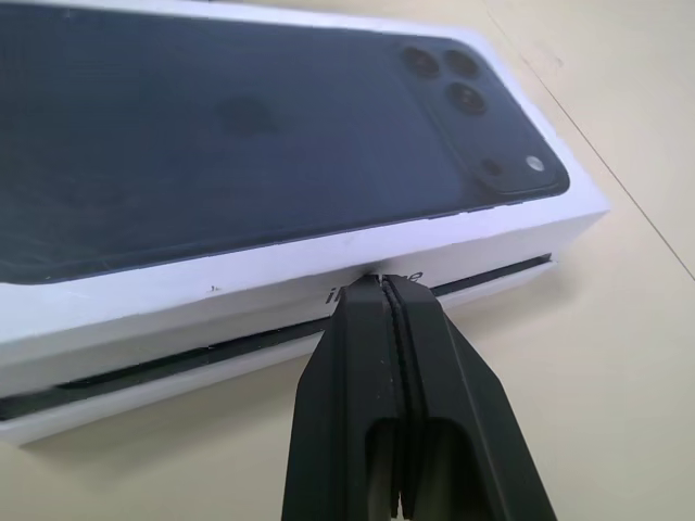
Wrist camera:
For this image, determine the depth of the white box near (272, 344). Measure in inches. 4.1 inches
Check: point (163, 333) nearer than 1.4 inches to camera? No
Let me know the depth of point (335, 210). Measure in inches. 3.9 inches
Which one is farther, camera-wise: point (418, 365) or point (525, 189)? Point (525, 189)
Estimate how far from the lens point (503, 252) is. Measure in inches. 4.9 inches
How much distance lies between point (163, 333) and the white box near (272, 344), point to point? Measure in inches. 1.1 inches
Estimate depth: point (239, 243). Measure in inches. 3.4 inches
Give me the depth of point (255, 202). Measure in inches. 3.6 inches
